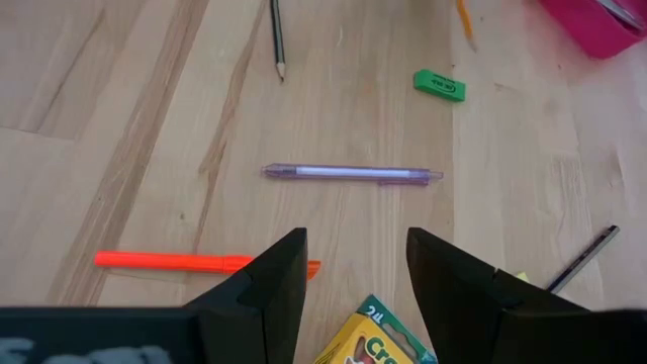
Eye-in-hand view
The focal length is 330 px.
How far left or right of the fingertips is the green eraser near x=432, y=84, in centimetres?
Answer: Probably 8.7 centimetres to the right.
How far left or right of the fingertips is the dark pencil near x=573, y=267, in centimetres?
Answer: Probably 19.8 centimetres to the right.
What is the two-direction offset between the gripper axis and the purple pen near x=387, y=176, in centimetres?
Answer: You'd move 3.9 centimetres to the right and 2.9 centimetres down.
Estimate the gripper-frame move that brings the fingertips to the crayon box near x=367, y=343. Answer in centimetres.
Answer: Using the gripper's own axes, the move from the fingertips to the crayon box near x=367, y=343 is 1.4 centimetres to the right, 9.9 centimetres down and 5.0 centimetres forward.
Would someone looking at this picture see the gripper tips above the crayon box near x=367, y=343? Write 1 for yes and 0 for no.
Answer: 1.
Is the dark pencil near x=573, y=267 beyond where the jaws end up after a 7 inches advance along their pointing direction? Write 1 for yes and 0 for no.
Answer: 0
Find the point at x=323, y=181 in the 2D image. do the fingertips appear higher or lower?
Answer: The fingertips are lower in the 2D image.
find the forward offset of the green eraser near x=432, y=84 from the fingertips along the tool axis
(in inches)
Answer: The green eraser near x=432, y=84 is 8.5 inches ahead.
